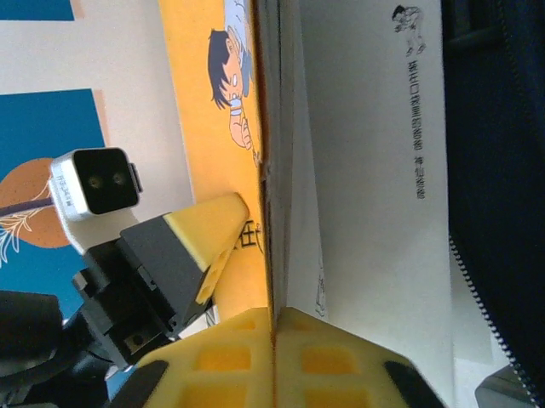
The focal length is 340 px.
the point at (x=24, y=153) depth value - 0.55 metres.
which nearer the point at (x=93, y=155) or the point at (x=86, y=287) - The point at (x=86, y=287).
range the point at (x=24, y=153) to the point at (x=77, y=228) - 0.46 metres.
